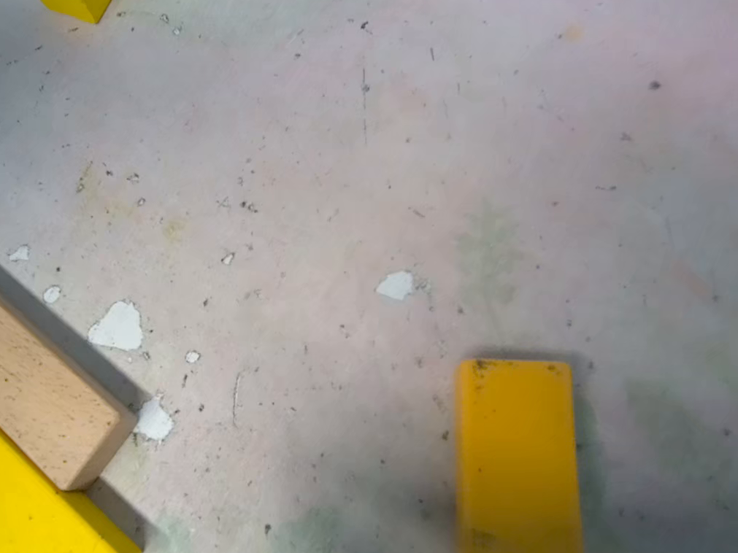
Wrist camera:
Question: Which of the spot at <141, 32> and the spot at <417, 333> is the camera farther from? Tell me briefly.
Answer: That would be the spot at <141, 32>.

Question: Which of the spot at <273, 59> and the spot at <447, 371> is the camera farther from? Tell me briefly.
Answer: That would be the spot at <273, 59>.

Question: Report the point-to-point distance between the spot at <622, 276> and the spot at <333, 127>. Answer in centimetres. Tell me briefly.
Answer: roughly 10.8 centimeters

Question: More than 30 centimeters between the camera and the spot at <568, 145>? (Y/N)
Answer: N

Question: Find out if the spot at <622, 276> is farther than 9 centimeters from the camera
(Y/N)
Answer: Y

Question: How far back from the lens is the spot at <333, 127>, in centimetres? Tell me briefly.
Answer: The depth is 19.5 centimeters.

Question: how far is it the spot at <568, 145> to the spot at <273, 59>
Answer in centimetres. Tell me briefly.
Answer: Around 11.2 centimeters, point to point.

